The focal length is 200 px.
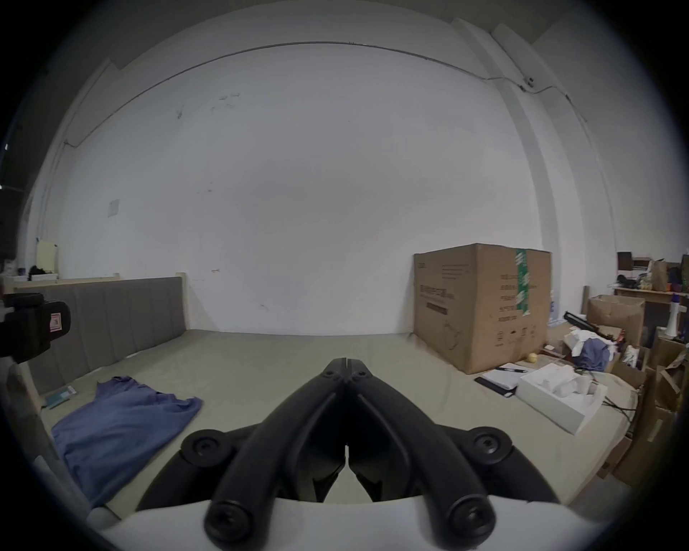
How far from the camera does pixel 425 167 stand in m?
1.206

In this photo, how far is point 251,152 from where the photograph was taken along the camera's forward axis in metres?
1.120

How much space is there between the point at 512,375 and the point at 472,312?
0.292 metres

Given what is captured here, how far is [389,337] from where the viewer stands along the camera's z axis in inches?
44.70

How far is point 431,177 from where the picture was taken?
1.211 metres

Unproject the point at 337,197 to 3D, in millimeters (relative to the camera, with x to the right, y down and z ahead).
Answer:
(-40, -470, 1173)

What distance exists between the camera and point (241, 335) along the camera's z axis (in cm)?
108.6

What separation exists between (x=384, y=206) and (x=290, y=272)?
27.18 inches

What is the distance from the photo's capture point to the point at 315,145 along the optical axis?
1.153m

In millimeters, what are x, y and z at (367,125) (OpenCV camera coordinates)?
(161, -1047, 1171)

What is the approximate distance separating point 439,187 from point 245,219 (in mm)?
1287

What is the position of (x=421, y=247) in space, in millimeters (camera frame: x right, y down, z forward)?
(489, -178, 1220)

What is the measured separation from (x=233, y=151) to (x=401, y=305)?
5.028ft

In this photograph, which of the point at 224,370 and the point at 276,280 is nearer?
the point at 224,370

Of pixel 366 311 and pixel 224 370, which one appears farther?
pixel 366 311

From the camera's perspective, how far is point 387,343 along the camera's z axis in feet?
3.368

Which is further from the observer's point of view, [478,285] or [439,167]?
[439,167]

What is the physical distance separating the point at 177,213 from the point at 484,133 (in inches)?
101.44

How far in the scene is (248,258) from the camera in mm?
1145

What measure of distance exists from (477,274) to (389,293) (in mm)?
634

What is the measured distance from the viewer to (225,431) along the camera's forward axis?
1.118 feet
